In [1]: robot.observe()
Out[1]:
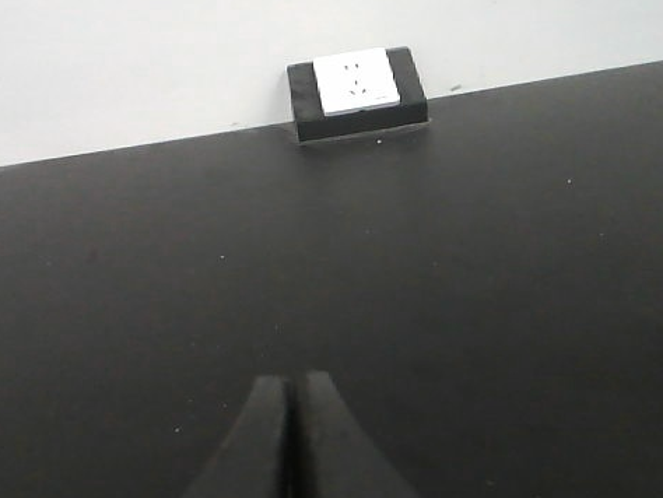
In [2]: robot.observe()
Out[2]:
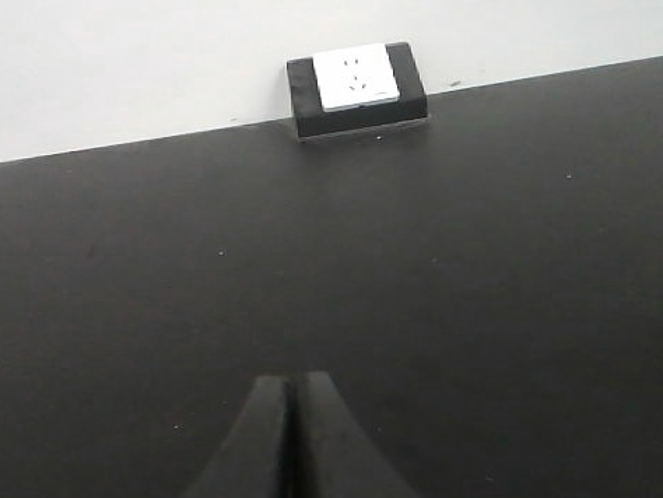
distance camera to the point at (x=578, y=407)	33.8 centimetres.
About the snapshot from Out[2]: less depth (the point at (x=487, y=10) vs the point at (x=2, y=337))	The point at (x=2, y=337).
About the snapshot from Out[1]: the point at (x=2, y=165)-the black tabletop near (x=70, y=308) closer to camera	The black tabletop near (x=70, y=308).
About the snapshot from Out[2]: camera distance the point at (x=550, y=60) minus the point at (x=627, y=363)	49.2 centimetres.
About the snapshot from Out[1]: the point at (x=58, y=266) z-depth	55.1 centimetres.
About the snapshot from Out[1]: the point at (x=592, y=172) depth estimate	59.6 centimetres.
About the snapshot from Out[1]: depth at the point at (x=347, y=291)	46.5 centimetres.
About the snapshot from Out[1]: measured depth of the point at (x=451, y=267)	47.9 centimetres.
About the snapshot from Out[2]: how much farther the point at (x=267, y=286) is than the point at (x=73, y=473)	14.5 centimetres.
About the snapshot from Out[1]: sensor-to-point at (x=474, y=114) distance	78.0 centimetres.
